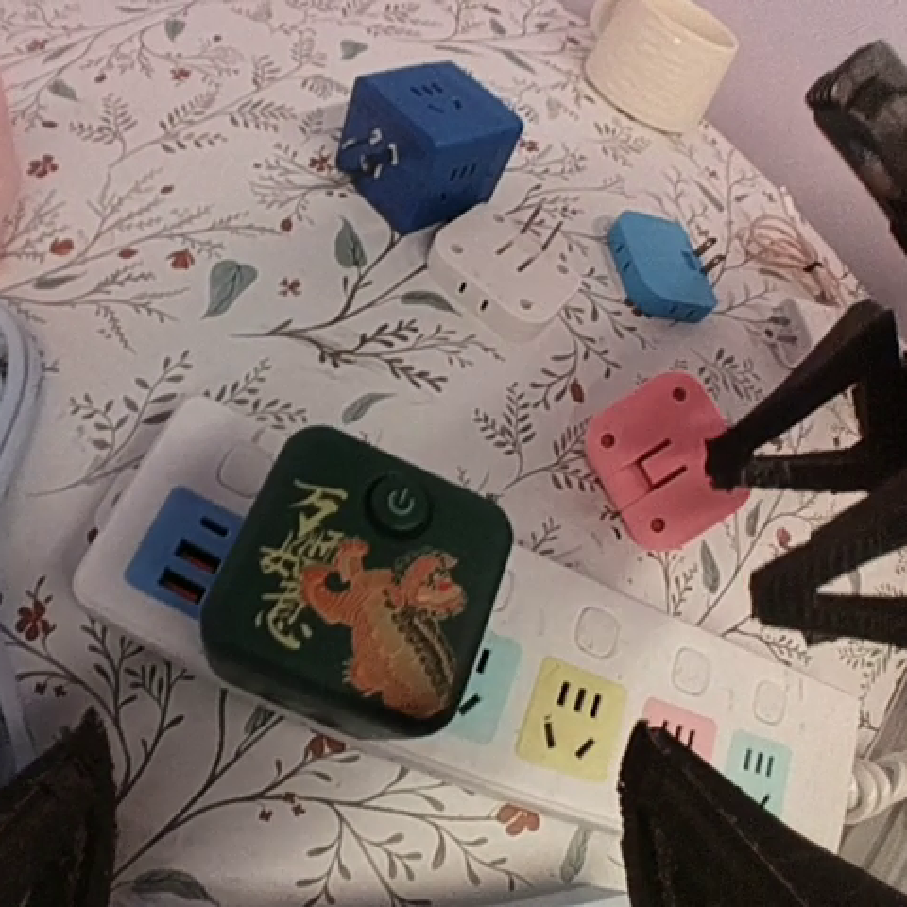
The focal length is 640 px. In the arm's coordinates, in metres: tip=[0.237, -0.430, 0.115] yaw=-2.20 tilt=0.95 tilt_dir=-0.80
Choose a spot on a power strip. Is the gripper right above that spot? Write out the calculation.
Power strip: pixel (581, 662)
Spot straight below the gripper: (291, 762)
Gap right in the picture: about 0.088 m
Gap up in the picture: about 0.029 m
Picture right, in the arm's axes = (cos(yaw), sin(yaw)) = (cos(-2.20), sin(-2.20)) = (-0.589, -0.808)
Picture up, in the arm's axes = (-sin(yaw), cos(yaw)) = (0.808, -0.589)
Move = gap right * picture right + gap up * picture up = 0.088 * (-0.589, -0.808) + 0.029 * (0.808, -0.589) = (-0.028, -0.088) m
Target = tip + move = (0.237, -0.430) + (-0.028, -0.088) = (0.209, -0.518) m
Distance to move = sqrt((-0.028)^2 + (-0.088)^2) = 0.092 m
Lined up (within 0.02 m)? 0.092 >= 0.02, so no
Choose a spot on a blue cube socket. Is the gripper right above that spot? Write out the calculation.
Blue cube socket: pixel (429, 140)
Spot straight below the gripper: (291, 762)
Gap right in the picture: about 0.036 m
Gap up in the picture: about 0.229 m
Picture right, in the arm's axes = (cos(yaw), sin(yaw)) = (cos(-2.20), sin(-2.20)) = (-0.589, -0.808)
Picture up, in the arm's axes = (-sin(yaw), cos(yaw)) = (0.808, -0.589)
Move = gap right * picture right + gap up * picture up = 0.036 * (-0.589, -0.808) + 0.229 * (0.808, -0.589) = (0.164, -0.164) m
Target = tip + move = (0.237, -0.430) + (0.164, -0.164) = (0.401, -0.594) m
Distance to move = sqrt(0.164^2 + (-0.164)^2) = 0.232 m
Lined up (within 0.02 m)? 0.232 >= 0.02, so no
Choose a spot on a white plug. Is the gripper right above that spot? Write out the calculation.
White plug: pixel (499, 269)
Spot straight below the gripper: (291, 762)
Gap right in the picture: about 0.080 m
Gap up in the picture: about 0.202 m
Picture right, in the arm's axes = (cos(yaw), sin(yaw)) = (cos(-2.20), sin(-2.20)) = (-0.589, -0.808)
Picture up, in the arm's axes = (-sin(yaw), cos(yaw)) = (0.808, -0.589)
Move = gap right * picture right + gap up * picture up = 0.080 * (-0.589, -0.808) + 0.202 * (0.808, -0.589) = (0.116, -0.184) m
Target = tip + move = (0.237, -0.430) + (0.116, -0.184) = (0.353, -0.614) m
Distance to move = sqrt(0.116^2 + (-0.184)^2) = 0.218 m
Lined up (within 0.02 m)? 0.218 >= 0.02, so no
